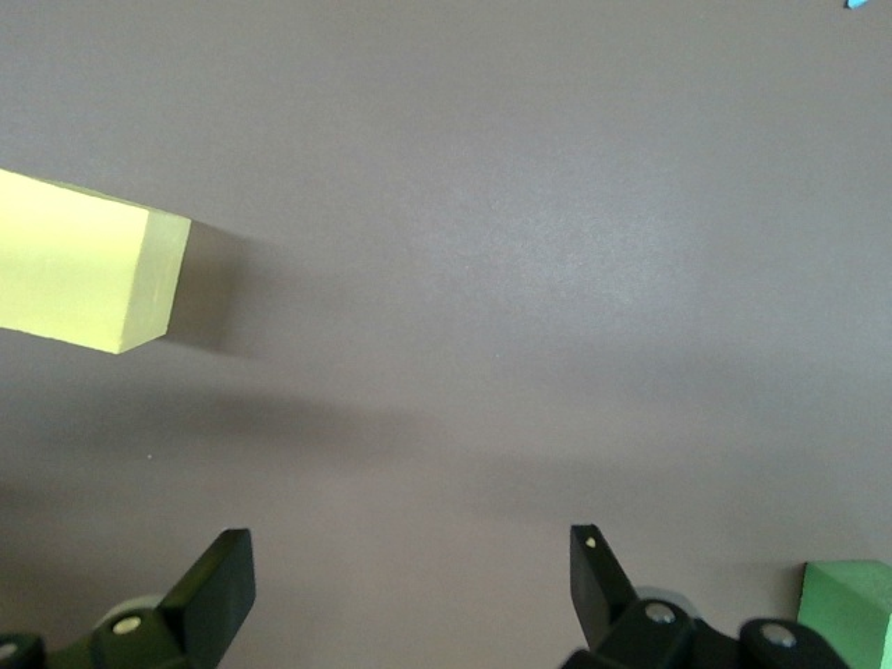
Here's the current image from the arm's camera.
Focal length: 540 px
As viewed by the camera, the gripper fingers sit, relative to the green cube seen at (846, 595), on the left.
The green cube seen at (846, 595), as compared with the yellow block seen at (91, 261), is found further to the right in the image.
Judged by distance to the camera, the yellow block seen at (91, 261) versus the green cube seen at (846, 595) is closer.
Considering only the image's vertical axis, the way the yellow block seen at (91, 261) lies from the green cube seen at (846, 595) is up.
